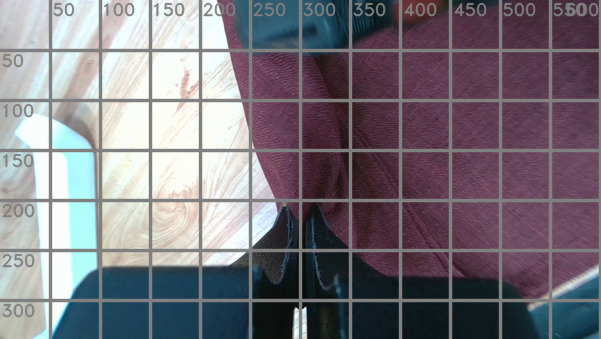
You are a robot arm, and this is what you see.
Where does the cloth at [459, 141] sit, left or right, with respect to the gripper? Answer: right
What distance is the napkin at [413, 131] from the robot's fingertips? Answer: 64 mm
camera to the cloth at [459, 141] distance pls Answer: 136 mm
